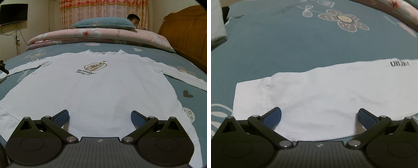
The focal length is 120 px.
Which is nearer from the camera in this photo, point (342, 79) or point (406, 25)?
point (342, 79)

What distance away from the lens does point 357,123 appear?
145 millimetres

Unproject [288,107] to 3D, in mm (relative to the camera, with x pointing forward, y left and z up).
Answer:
(151, 34, -31)

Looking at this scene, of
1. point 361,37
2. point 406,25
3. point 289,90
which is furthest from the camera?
point 406,25

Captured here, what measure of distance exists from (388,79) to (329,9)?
0.376 m

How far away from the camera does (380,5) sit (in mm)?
573

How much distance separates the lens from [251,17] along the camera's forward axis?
1.051ft

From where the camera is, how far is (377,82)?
188mm

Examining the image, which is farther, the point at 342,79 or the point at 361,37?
the point at 361,37

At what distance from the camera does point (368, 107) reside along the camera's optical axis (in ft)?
0.521

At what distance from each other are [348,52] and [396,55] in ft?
0.540

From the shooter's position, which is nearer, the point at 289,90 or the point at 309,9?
the point at 289,90

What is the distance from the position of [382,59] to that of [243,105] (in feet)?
0.956

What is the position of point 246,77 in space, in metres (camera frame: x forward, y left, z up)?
(0.174, 0.114, 0.010)

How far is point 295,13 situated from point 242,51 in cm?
23.4

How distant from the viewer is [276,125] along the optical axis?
0.442ft

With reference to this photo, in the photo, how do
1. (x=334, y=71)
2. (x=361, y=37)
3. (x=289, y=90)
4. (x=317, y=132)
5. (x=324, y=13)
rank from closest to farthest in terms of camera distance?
(x=317, y=132), (x=289, y=90), (x=334, y=71), (x=361, y=37), (x=324, y=13)

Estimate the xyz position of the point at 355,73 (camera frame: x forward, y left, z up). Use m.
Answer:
(0.197, -0.072, 0.019)

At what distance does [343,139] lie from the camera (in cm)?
13.2

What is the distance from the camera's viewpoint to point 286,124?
0.449ft

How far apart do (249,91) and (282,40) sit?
0.137 m

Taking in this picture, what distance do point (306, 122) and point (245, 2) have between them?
758 mm

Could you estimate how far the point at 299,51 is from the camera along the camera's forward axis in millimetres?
222
